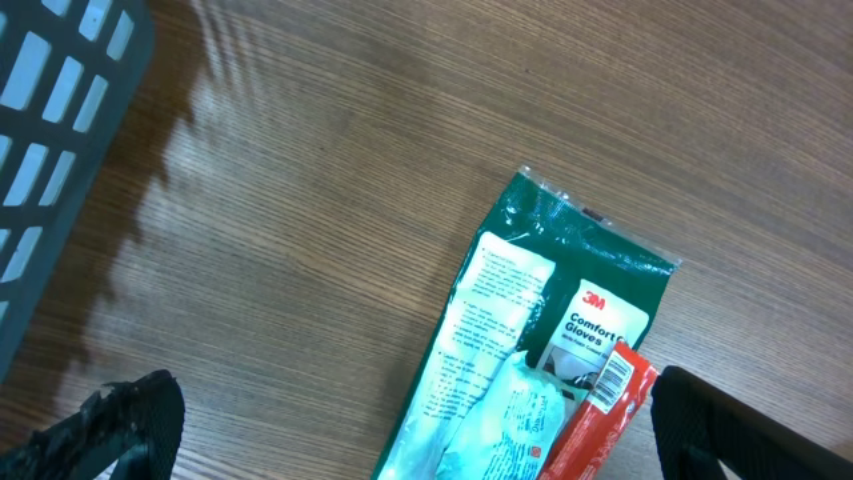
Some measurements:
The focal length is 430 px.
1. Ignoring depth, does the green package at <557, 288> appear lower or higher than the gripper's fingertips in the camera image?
higher
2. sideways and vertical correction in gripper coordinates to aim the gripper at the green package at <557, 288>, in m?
0.082 m to the right, then 0.074 m down
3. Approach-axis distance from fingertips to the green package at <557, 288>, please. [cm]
16.0 cm
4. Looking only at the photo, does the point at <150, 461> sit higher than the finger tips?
no
